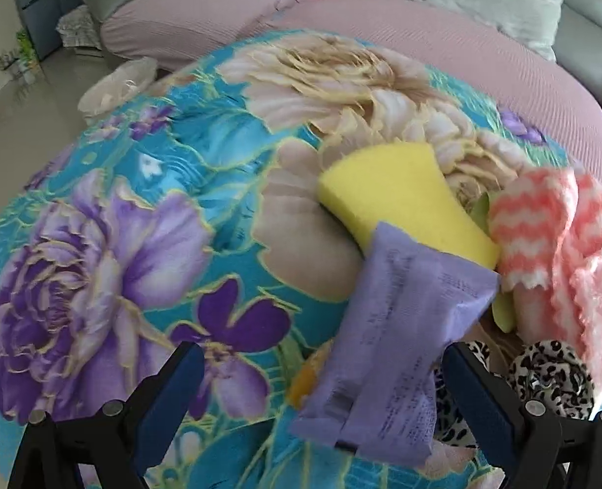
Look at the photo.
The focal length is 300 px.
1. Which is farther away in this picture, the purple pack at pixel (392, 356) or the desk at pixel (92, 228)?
the desk
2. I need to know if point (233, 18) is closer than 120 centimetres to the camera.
yep
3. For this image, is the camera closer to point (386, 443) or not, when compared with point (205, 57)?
yep
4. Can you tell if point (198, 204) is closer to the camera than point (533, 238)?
nope
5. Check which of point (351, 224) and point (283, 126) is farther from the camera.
point (283, 126)
